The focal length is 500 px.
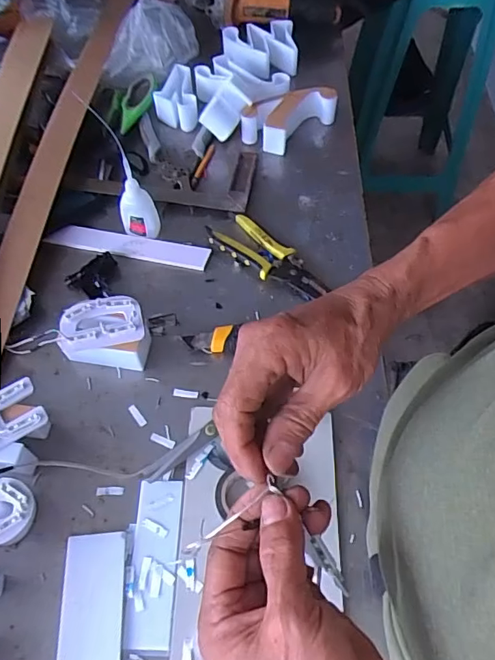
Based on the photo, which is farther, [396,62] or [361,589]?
[396,62]

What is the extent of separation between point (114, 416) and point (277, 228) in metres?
0.297

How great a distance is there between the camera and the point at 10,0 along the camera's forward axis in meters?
0.760

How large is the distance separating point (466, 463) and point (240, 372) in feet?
0.411

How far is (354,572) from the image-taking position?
0.430 meters

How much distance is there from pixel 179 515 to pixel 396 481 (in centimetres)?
22.3

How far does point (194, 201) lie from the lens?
2.082 ft

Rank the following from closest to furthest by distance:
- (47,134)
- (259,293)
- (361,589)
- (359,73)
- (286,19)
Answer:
(361,589)
(259,293)
(47,134)
(286,19)
(359,73)

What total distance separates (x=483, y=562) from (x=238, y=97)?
63.0 cm

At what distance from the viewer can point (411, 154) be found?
177.6cm

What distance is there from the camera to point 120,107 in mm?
719

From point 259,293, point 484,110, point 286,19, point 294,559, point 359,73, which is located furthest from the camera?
point 484,110

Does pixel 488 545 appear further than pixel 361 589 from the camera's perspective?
No

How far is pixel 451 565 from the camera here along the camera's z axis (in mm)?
246

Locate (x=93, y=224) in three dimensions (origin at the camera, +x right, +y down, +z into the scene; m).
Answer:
(-0.194, -0.133, 0.630)

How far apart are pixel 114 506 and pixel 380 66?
1254 mm

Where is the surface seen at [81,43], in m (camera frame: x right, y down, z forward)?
(-0.255, -0.438, 0.765)

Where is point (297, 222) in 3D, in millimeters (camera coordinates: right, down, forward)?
(64, -136, 631)

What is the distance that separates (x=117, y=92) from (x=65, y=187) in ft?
0.642

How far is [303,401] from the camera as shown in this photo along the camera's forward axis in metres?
0.287

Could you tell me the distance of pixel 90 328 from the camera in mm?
505

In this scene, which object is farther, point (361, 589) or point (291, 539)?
point (361, 589)

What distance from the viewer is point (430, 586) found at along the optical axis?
0.844 ft
